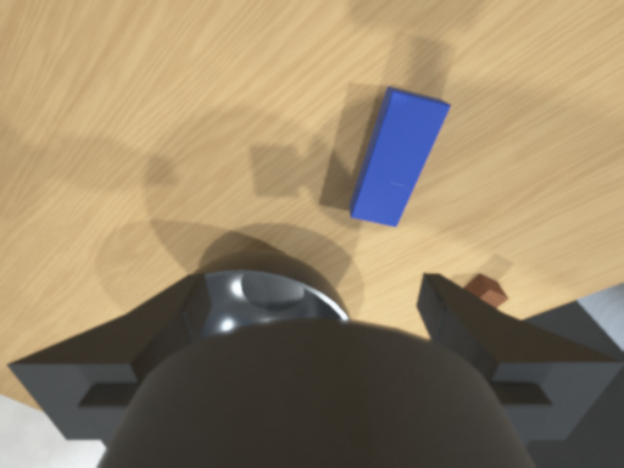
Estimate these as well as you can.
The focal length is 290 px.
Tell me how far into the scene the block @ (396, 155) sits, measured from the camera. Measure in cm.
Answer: Somewhere near 18.5 cm.
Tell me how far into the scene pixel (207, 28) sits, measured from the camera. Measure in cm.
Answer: Somewhere near 17.2 cm.
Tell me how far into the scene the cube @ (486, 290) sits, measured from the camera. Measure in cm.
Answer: Somewhere near 24.4 cm.
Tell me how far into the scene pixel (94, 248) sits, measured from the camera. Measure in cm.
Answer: Somewhere near 27.3 cm.
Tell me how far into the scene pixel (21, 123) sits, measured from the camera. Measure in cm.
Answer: Somewhere near 21.1 cm.
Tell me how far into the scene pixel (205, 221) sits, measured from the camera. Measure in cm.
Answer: Somewhere near 24.8 cm.
